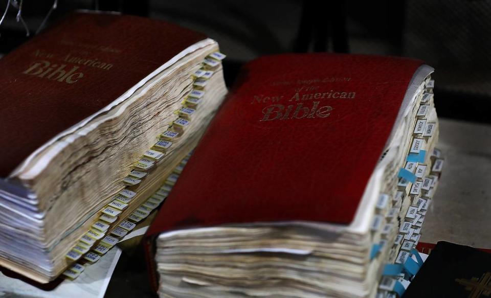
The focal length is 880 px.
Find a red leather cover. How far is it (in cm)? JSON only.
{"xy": [290, 143], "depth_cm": 54.3}
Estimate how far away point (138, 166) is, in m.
0.581
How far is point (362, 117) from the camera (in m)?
0.552
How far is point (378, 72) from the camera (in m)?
0.596
